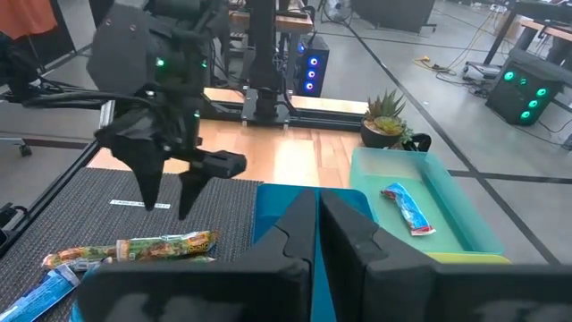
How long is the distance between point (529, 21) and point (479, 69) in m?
0.70

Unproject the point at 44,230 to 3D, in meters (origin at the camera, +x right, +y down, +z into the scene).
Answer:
(-0.372, 0.110, 0.443)

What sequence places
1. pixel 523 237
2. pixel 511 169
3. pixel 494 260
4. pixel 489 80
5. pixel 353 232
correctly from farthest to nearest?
pixel 489 80 > pixel 511 169 > pixel 523 237 > pixel 494 260 > pixel 353 232

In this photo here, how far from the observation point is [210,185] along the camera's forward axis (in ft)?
1.85

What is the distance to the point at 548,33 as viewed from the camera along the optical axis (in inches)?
113.62

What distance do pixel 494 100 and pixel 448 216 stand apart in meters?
3.36

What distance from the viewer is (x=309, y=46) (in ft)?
8.77

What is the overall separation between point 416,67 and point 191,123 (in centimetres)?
429.0

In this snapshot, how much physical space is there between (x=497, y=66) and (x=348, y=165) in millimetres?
4254

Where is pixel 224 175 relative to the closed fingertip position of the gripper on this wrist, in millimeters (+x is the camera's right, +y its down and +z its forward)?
(-78, 0, 214)

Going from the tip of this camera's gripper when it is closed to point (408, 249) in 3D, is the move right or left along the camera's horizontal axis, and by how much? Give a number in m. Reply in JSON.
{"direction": "right", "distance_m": 0.017}

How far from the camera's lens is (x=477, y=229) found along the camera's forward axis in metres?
0.48

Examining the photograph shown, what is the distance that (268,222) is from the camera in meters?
0.50

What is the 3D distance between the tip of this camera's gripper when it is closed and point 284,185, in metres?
0.38

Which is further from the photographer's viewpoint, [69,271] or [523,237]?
[523,237]

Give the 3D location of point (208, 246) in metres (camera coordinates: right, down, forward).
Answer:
(-0.114, 0.130, 0.432)

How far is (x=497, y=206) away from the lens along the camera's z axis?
1901mm

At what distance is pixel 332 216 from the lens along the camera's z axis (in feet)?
0.27

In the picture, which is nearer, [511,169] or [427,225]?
[427,225]

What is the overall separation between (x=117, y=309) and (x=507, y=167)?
2.87 metres

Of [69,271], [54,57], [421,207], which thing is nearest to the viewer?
[69,271]

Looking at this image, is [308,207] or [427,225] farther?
[427,225]

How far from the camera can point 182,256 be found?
412 millimetres

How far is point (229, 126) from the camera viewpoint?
739mm

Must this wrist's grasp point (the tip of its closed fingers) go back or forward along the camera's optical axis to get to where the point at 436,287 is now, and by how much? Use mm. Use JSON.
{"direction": "back", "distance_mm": 72}

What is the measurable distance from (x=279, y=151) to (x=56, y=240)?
0.43 metres

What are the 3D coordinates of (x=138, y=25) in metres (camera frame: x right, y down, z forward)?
(-0.125, -0.114, 0.245)
